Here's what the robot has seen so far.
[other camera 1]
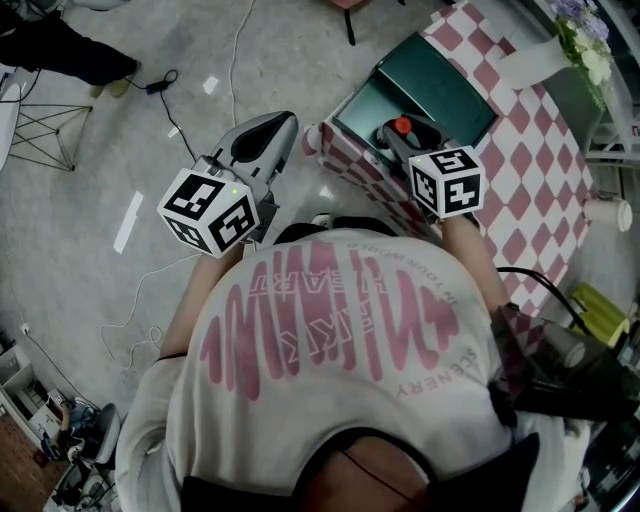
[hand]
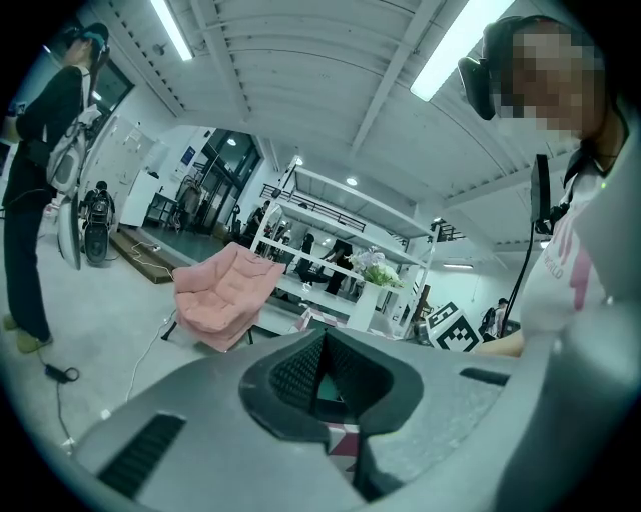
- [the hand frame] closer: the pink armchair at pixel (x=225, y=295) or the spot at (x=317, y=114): pink armchair at pixel (x=225, y=295)
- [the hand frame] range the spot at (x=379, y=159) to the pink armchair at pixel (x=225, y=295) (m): 2.8
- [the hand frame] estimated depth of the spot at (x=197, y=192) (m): 3.6
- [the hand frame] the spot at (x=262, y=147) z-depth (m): 6.0
